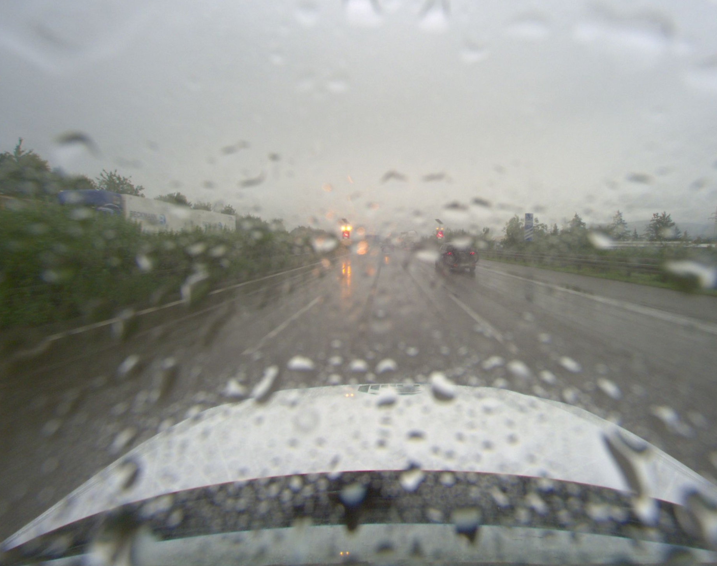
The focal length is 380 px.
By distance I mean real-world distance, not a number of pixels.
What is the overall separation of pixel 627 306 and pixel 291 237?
81.3 feet

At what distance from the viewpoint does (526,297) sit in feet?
95.6

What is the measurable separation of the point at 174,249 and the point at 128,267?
160 cm

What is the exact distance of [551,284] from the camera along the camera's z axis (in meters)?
28.3

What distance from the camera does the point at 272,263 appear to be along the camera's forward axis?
2149 cm

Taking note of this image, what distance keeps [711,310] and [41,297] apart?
13667mm

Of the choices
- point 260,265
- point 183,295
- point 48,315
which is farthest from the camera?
point 260,265

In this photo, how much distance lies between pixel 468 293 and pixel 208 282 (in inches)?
461

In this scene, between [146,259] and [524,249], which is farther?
[524,249]

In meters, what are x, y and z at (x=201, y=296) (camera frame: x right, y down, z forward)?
(-4.59, 0.32, 11.63)

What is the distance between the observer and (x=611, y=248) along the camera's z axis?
76.3 ft

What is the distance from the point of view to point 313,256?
107 feet

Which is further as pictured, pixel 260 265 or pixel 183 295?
pixel 260 265

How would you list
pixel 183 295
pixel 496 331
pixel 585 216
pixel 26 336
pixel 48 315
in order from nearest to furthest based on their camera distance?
pixel 496 331
pixel 26 336
pixel 48 315
pixel 183 295
pixel 585 216

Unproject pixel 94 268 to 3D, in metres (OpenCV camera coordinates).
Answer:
(-6.19, -0.40, 9.40)

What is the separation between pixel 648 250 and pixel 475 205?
12.5m

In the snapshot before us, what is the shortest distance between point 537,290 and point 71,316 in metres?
28.5

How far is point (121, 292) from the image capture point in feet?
32.1

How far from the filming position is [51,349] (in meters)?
7.89

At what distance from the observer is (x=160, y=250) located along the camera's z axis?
38.0ft

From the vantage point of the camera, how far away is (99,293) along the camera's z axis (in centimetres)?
906

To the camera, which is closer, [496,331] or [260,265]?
[496,331]

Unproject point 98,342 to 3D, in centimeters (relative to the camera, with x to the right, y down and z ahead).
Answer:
(-572, 123, 901)
